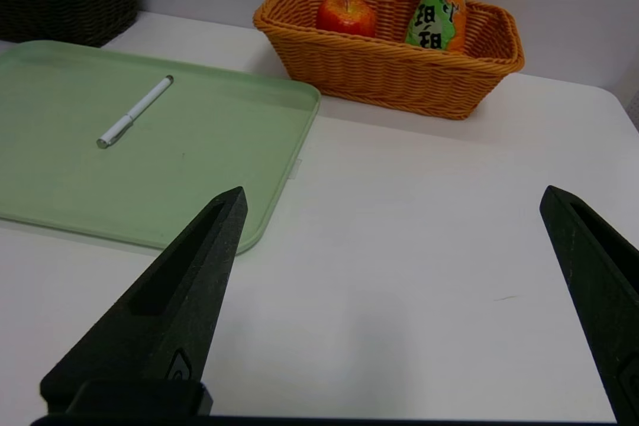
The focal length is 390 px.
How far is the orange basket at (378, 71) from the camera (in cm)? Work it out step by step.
True size ≈ 26.2 cm
Edges: (280, 58), (524, 60)
Apparent size = √((524 − 280)² + (60 − 58)²) = 244 px
Distance from the camera = focal length × true size ÷ apparent size = 390 × 26.2 ÷ 244 = 41.9 cm
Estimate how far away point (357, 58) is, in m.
0.410
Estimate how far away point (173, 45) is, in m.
0.533
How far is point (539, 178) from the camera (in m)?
0.404
